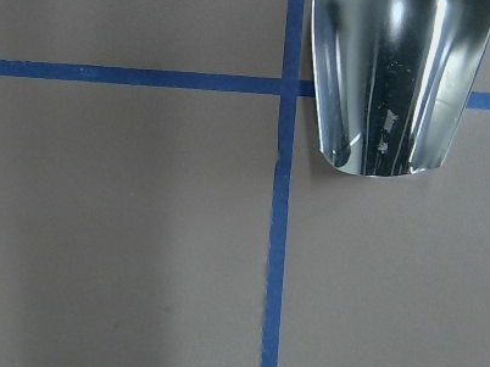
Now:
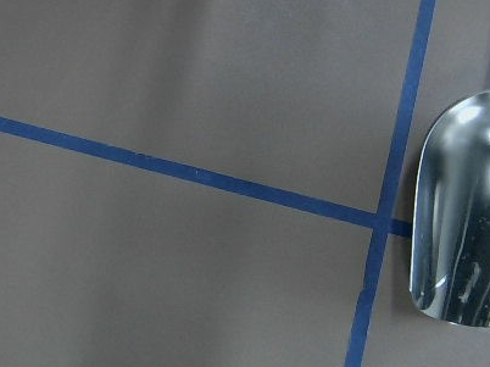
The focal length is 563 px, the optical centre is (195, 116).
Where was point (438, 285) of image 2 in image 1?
[354, 141]
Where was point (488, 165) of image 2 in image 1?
[390, 2]
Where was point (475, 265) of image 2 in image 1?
[388, 112]
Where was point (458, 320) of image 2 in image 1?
[379, 172]
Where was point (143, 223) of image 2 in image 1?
[34, 135]
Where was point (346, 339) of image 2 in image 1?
[268, 213]
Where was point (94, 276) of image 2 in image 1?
out of view
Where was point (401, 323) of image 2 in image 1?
[322, 186]
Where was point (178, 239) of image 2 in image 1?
[76, 145]
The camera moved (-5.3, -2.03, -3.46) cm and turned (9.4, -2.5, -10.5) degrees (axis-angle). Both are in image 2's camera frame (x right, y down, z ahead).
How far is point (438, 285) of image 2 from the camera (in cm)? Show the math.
Match in image 1: (354, 141)
Lens distortion: small
Corrected for the turn = (354, 141) rotated by (-9.4, 2.5, 10.5) degrees = (369, 268)
Parallax in x = 369 - 438 = -69 px
Pixels from centre = 369 - 195 = 174 px
Depth = (focal length · move right - pixels from centre · move ahead) / parallax = (563 · (-5.3) - 174 · (-3.46)) / (-69) = (-2983.9 - (-602.04)) / (-69) = -2381.86 / (-69) = 34.5 cm
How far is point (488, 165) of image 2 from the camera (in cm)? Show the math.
Match in image 1: (390, 2)
Lens distortion: small
Corrected for the turn = (390, 2) rotated by (-9.4, 2.5, 10.5) degrees = (424, 134)
Parallax in x = 424 - 488 = -64 px
Pixels from centre = 424 - 195 = 229 px
Depth = (focal length · move right - pixels from centre · move ahead) / parallax = (563 · (-5.3) - 229 · (-3.46)) / (-64) = (-2983.9 - (-792.34)) / (-64) = -2191.56 / (-64) = 34.2 cm
